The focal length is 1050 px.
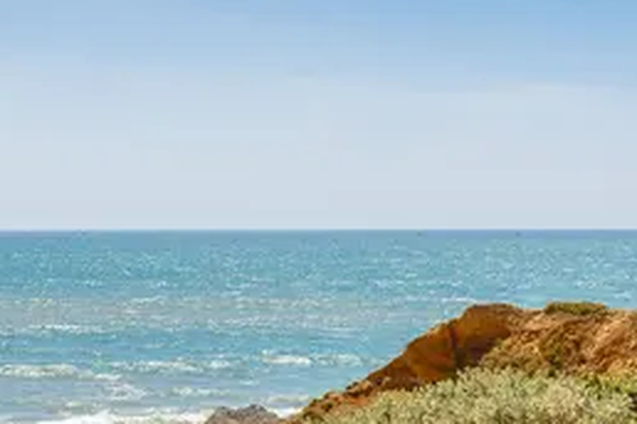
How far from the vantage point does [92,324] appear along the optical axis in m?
59.0

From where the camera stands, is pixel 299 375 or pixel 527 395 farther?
pixel 299 375

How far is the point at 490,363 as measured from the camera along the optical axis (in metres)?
23.3

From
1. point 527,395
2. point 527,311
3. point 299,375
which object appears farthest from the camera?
point 299,375

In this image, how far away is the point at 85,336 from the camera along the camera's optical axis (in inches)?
2068

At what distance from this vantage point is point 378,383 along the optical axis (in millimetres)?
23106

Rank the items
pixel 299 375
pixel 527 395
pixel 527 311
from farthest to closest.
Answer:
pixel 299 375, pixel 527 311, pixel 527 395

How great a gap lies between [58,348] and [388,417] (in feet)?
119

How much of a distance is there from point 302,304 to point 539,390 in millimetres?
62207

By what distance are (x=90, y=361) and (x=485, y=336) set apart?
23731 millimetres

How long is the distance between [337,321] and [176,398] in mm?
28319

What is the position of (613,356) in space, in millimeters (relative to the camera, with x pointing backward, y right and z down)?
(-23780, 6523, 3226)

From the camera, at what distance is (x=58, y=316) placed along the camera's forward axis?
6330 centimetres

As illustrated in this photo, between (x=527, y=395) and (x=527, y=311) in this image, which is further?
(x=527, y=311)

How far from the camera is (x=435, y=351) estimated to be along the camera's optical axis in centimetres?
2380

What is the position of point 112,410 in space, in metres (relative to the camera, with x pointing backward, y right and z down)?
(-32.50, -6.51, 6.28)

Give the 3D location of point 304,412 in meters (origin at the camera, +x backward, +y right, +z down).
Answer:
(-22.67, -0.31, 4.38)

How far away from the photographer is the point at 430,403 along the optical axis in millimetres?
13325

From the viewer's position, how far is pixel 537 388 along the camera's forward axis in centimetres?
1330

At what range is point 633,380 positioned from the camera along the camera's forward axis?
13796 mm

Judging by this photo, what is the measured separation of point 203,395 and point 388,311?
34789mm

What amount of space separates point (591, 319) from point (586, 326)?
10.4 inches
